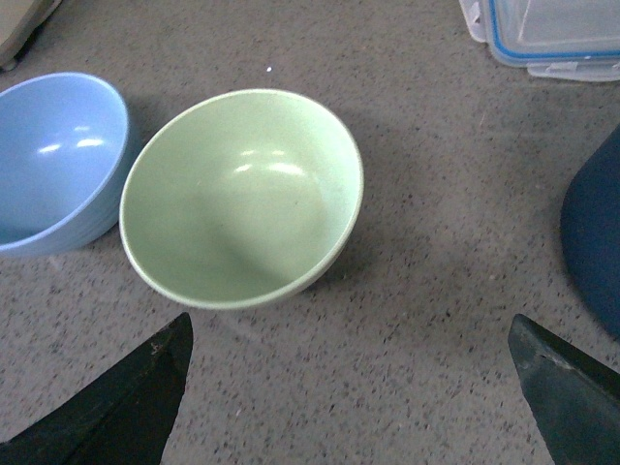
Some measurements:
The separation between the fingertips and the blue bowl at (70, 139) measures 292 mm.
